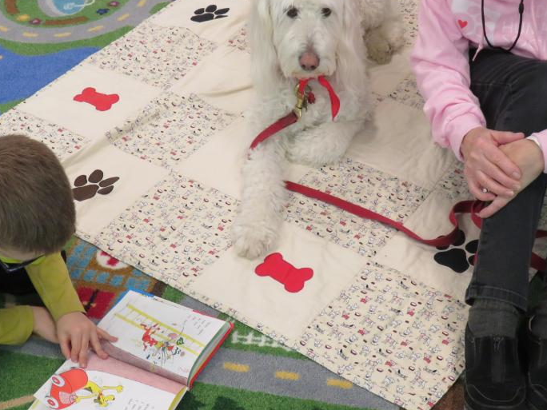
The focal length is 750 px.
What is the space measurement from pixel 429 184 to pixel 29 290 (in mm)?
1137

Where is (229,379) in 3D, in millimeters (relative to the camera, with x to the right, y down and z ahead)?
(-104, 407, 1749)

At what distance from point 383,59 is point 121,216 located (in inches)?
42.1

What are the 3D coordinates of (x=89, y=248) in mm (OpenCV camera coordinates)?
(-505, 118, 2038)

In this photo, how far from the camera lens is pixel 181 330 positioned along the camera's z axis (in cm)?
178

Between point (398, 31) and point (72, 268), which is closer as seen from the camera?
point (72, 268)

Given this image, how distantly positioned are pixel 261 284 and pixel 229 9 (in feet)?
4.20

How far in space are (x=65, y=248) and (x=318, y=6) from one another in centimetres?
93

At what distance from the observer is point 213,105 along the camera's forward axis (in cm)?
243

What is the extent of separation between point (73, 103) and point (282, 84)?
0.76 meters

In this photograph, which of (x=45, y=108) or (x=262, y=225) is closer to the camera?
(x=262, y=225)

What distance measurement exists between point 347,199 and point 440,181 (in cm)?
27

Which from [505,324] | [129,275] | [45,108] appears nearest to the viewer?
[505,324]

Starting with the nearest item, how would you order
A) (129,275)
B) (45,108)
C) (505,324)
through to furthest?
(505,324)
(129,275)
(45,108)

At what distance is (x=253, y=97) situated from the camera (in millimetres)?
2247

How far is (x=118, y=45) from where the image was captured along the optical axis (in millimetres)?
2666

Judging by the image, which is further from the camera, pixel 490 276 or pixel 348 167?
pixel 348 167

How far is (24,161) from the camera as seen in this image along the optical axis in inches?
53.2

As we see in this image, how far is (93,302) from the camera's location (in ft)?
6.27

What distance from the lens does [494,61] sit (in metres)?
1.85

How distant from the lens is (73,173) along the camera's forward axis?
7.31 feet

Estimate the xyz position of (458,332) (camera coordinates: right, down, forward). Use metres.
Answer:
(0.44, 0.30, 1.79)

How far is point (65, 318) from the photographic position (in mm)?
1731
